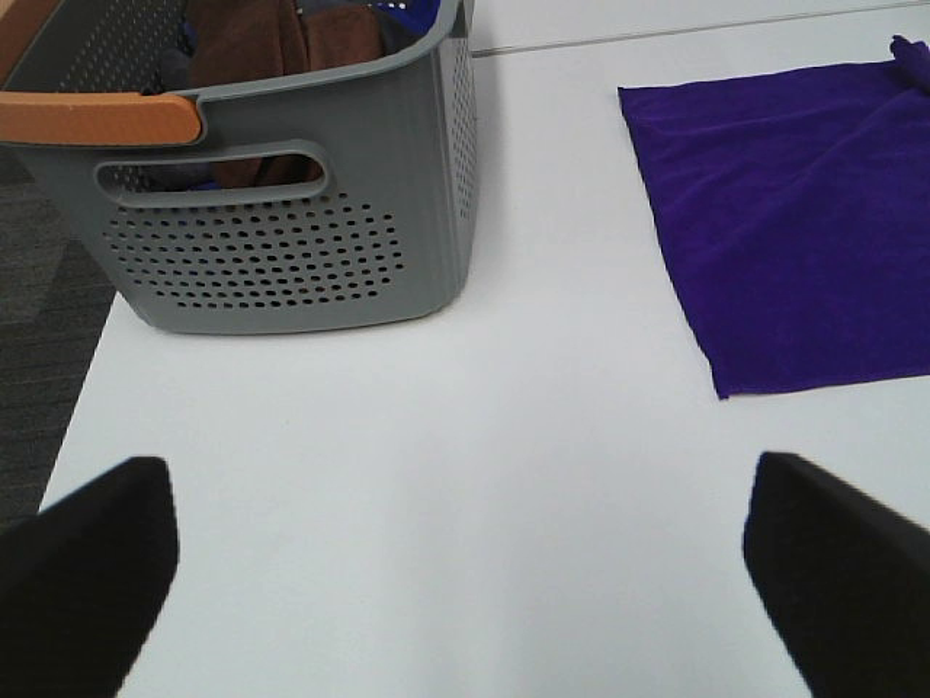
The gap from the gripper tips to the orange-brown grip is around 30 centimetres.
